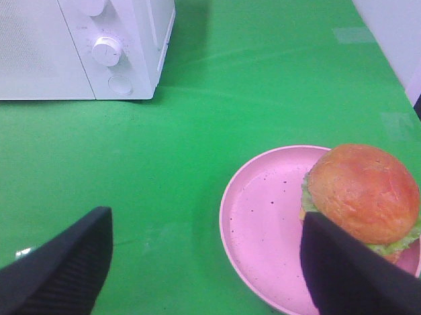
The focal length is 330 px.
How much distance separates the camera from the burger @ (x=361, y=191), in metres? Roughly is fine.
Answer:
0.31 metres.
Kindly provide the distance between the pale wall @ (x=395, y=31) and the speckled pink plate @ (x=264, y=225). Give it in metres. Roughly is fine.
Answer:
0.42 metres.
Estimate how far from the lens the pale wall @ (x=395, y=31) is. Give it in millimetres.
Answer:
560 millimetres.
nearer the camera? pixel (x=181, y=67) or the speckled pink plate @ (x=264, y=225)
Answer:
The speckled pink plate @ (x=264, y=225).
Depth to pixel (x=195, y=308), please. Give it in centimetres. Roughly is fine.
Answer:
34 centimetres.
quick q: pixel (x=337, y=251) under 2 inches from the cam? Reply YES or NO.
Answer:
NO.
